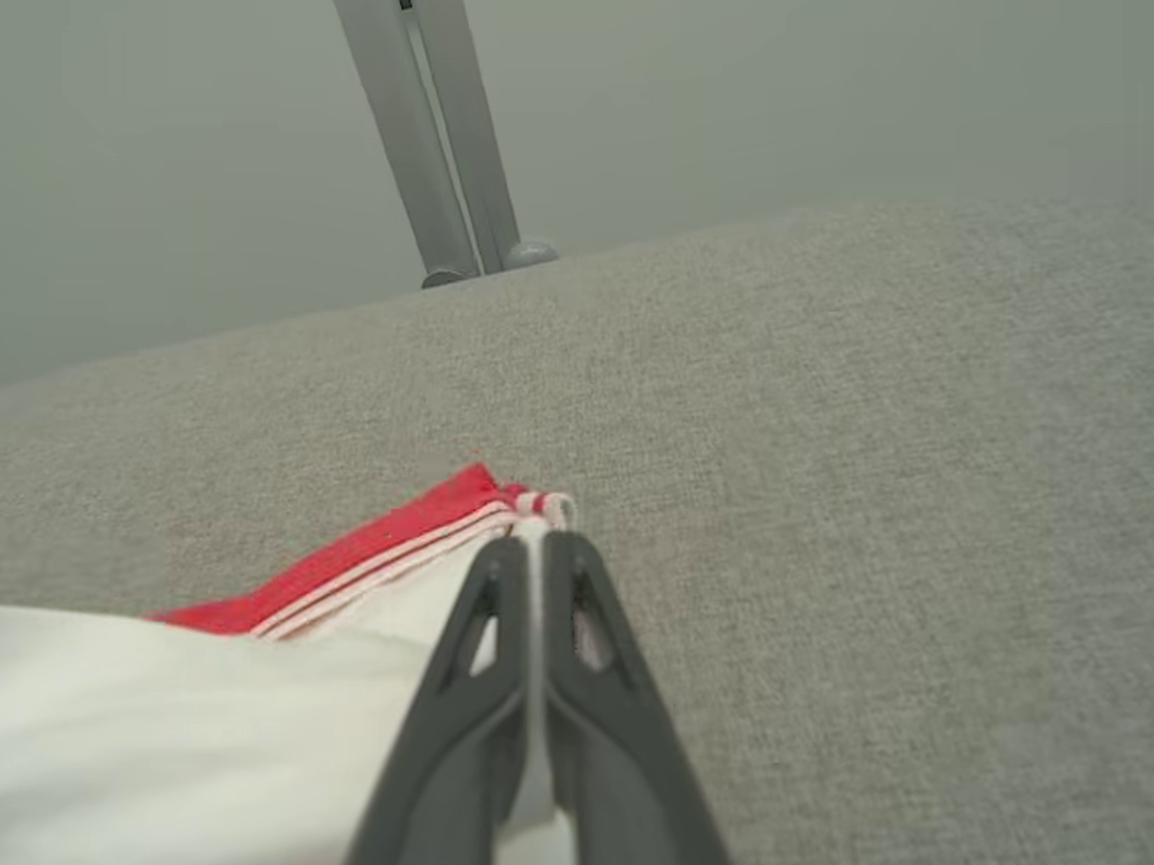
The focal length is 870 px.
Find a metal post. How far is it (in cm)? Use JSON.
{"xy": [407, 71], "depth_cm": 55.1}
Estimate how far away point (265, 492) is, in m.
0.24
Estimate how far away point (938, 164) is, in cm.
56.8
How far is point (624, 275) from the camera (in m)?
0.31
